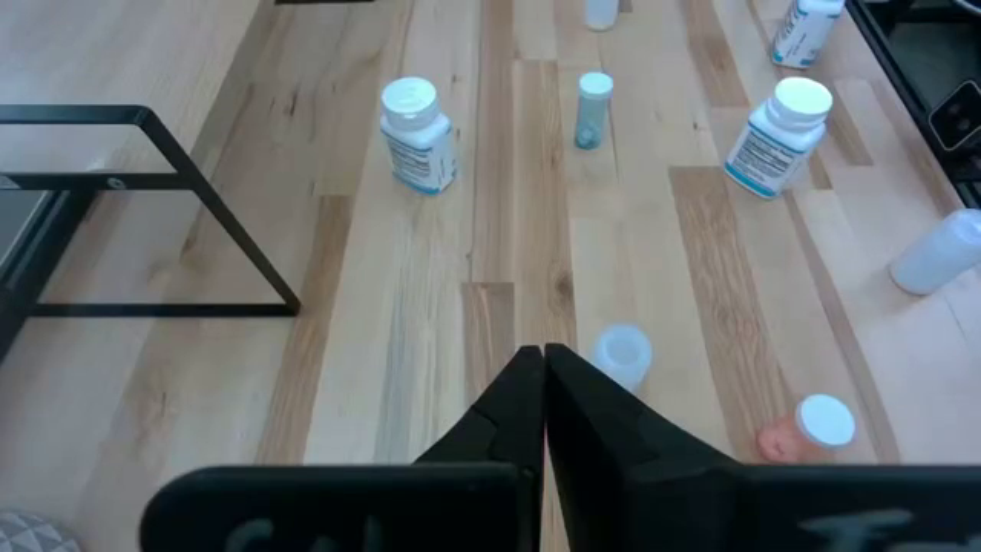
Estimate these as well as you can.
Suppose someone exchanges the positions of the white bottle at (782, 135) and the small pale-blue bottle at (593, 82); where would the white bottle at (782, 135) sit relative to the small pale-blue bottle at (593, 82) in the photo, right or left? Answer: left
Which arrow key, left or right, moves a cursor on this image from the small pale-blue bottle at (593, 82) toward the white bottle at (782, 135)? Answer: right
